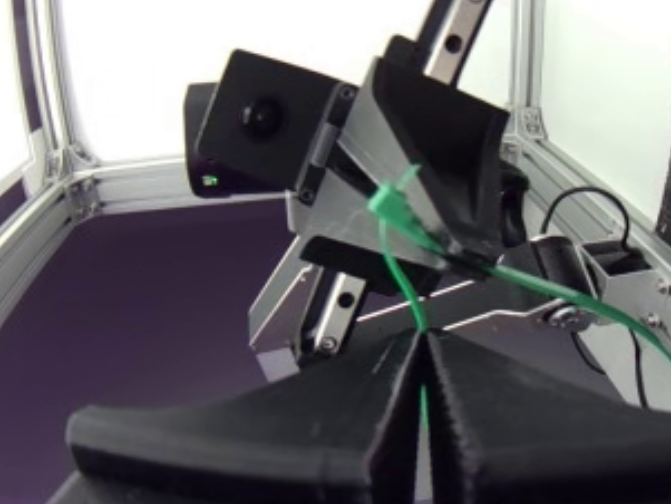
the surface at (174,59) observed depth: 73 cm
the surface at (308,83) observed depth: 19 cm
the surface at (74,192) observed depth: 76 cm
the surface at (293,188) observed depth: 20 cm
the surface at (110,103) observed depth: 76 cm
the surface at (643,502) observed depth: 4 cm
